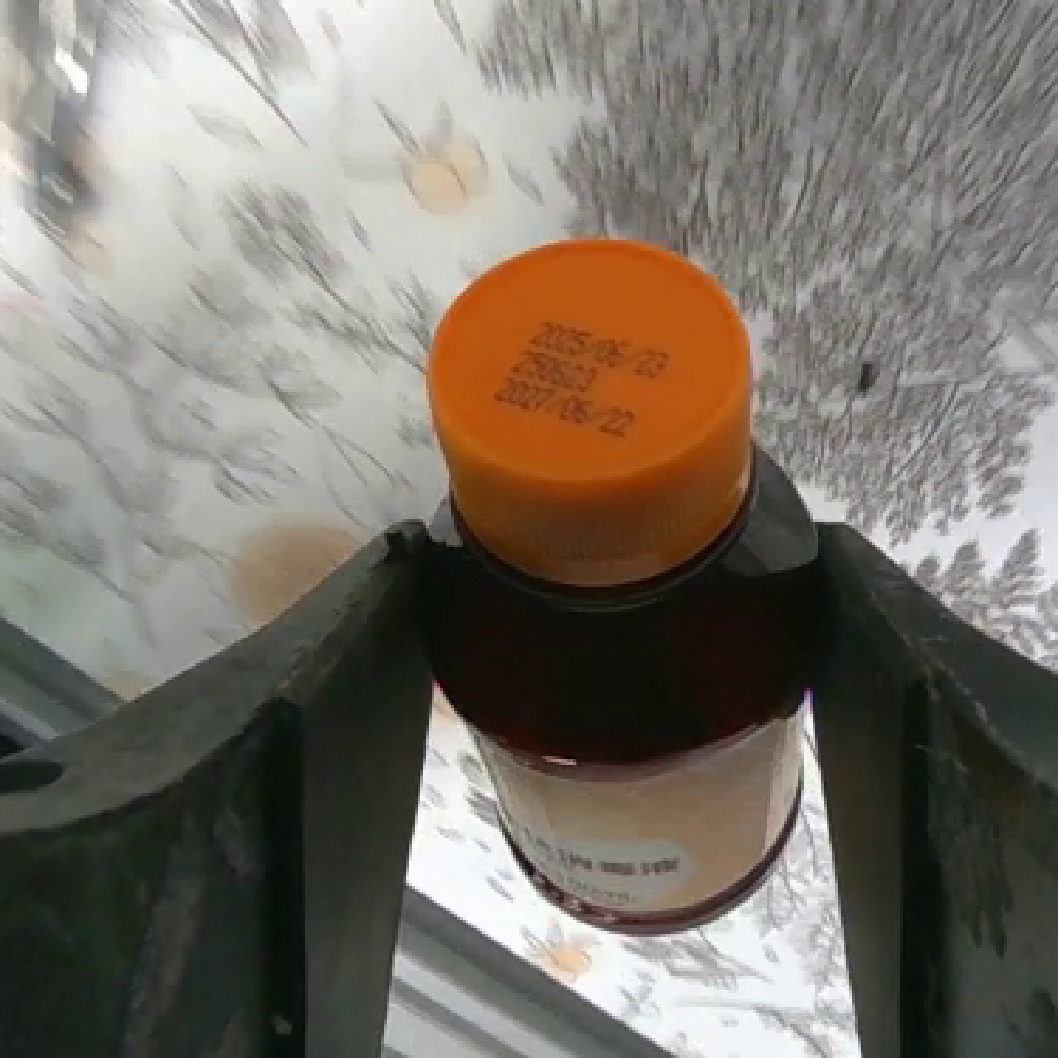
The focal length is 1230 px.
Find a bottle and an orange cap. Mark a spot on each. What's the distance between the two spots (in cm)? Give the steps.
Bottle: at (627, 596), depth ≈ 11.5 cm
Orange cap: at (593, 337), depth ≈ 11.1 cm
Gap across the image ≈ 2.4 cm
Depth gap = 11.5 - 11.1 = 0.4 cm
Total distance = √(gap across the image² + depth gap²) = √(2.4² + 0.4²) = 2.4 cm
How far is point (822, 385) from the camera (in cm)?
23.0
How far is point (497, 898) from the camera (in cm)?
32.1
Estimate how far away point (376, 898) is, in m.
0.108
